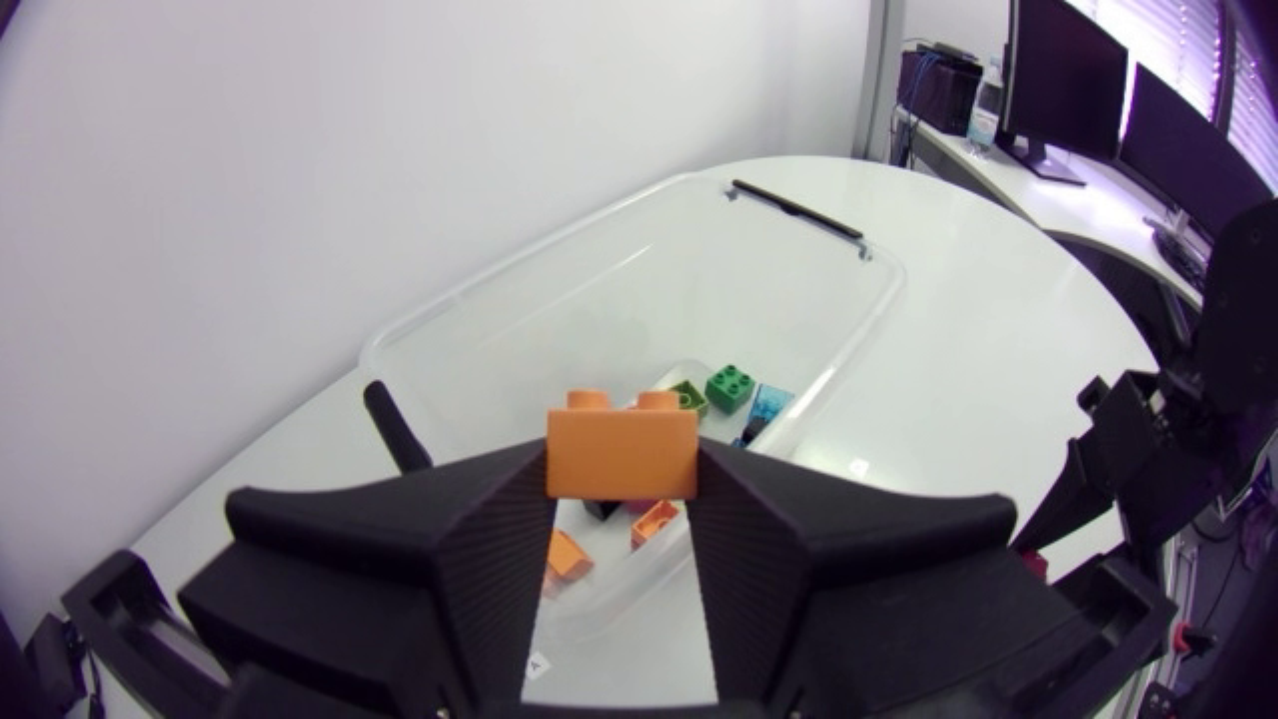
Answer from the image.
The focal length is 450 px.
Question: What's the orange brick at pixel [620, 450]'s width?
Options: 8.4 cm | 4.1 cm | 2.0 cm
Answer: 2.0 cm

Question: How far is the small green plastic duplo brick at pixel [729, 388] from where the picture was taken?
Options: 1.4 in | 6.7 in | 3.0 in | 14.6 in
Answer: 14.6 in

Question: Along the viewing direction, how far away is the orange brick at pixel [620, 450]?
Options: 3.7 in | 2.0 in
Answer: 3.7 in

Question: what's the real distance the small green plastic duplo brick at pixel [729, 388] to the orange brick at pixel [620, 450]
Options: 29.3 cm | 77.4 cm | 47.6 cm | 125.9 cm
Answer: 29.3 cm

